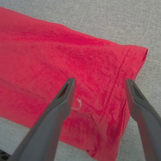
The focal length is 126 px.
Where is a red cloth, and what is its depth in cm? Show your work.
Location: (34, 55)
Edge pixels: (9, 120), (39, 20)
Size in pixels = sqrt((39 - 9)**2 + (120 - 20)**2) = 104 px
Real size ~ 14.1 cm
Distance = focal length * real size / size in pixels = 126 * 14.1 / 104 = 17.1 cm
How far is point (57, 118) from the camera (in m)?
0.072
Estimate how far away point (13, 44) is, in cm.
17.0
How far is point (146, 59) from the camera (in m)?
0.158
